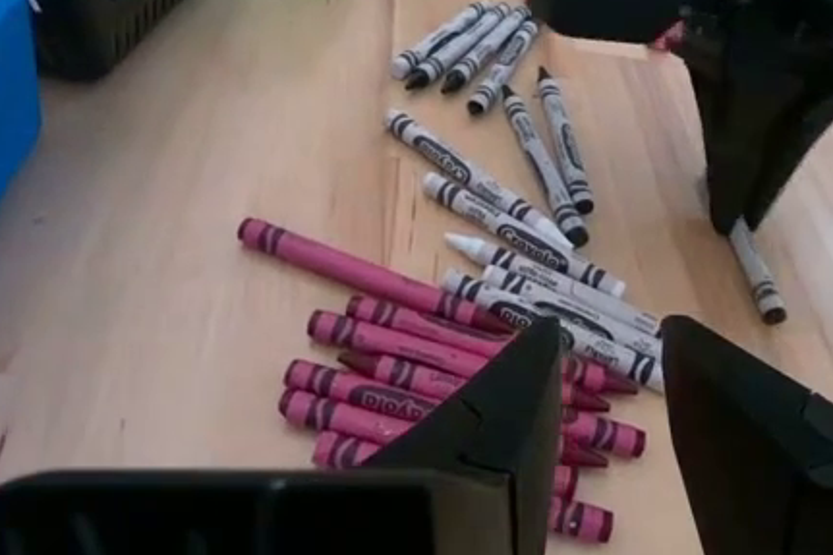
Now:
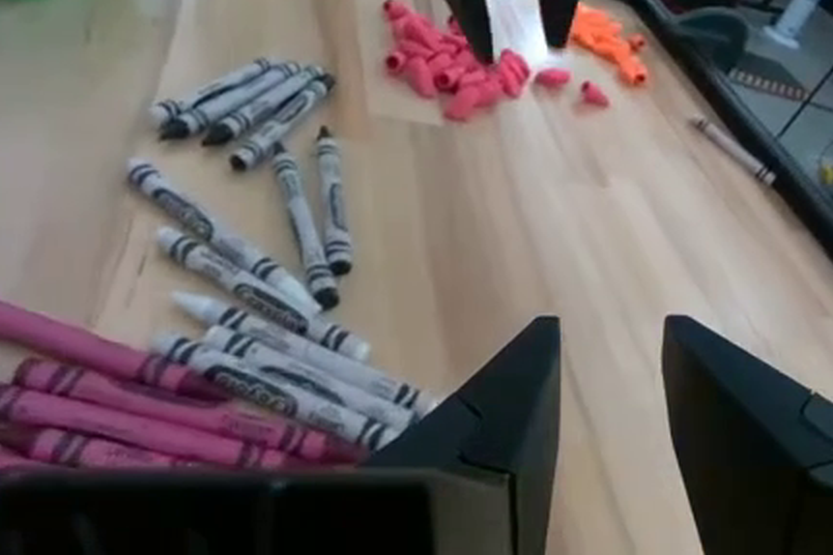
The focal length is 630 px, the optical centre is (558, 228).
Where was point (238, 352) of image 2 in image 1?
[514, 290]
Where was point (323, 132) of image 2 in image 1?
[542, 73]
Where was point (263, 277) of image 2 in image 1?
[520, 218]
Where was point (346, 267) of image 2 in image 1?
[590, 206]
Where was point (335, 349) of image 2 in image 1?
[595, 286]
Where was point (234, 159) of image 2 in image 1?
[472, 104]
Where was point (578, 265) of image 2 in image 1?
[803, 198]
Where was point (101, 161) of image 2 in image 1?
[361, 113]
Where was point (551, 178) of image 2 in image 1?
hidden
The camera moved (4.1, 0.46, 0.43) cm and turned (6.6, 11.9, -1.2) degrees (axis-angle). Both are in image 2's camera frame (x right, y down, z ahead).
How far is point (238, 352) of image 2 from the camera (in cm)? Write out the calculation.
In image 1: (514, 290)
Lens distortion: small
Corrected for the turn = (514, 290) rotated by (-6.6, -11.9, 1.2) degrees = (374, 366)
Shift in x = 374 - 238 = 136 px
Pixels from centre = 374 - 558 = -184 px
Depth = (focal length · move right - pixels from centre · move ahead) / shift = (630 · 4.1 - (-184) · 0.43) / 136 = (2583 - (-79.12)) / 136 = 2662.12 / 136 = 19.6 cm
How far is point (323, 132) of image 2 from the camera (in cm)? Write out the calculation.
In image 1: (542, 73)
Lens distortion: small
Corrected for the turn = (542, 73) rotated by (-6.6, -11.9, 1.2) degrees = (413, 144)
Shift in x = 413 - 323 = 90 px
Pixels from centre = 413 - 558 = -145 px
Depth = (focal length · move right - pixels from centre · move ahead) / shift = (630 · 4.1 - (-145) · 0.43) / 90 = (2583 - (-62.35)) / 90 = 2645.35 / 90 = 29.4 cm
